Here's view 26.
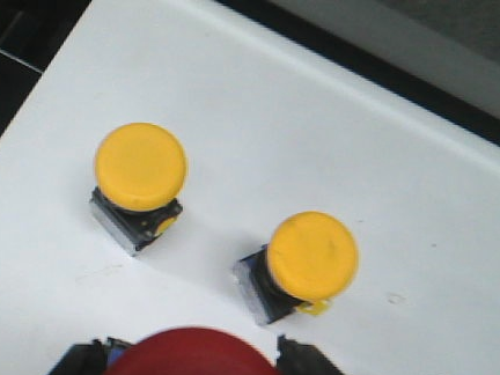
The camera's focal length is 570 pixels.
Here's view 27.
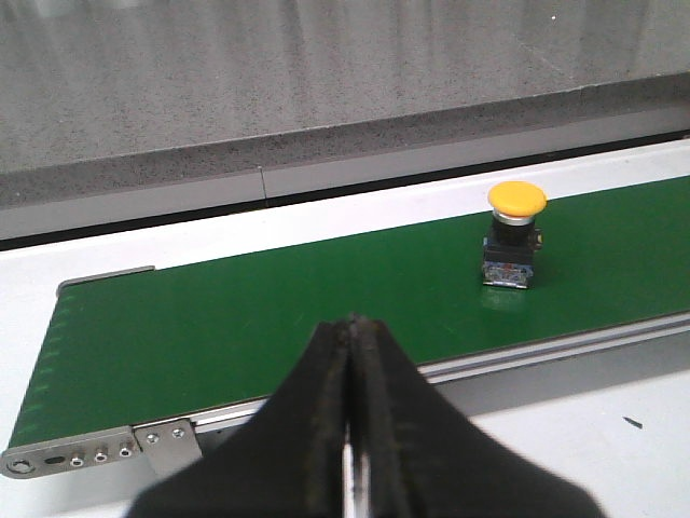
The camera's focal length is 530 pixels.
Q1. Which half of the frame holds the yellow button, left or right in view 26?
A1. left

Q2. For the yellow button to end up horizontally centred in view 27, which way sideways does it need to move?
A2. left

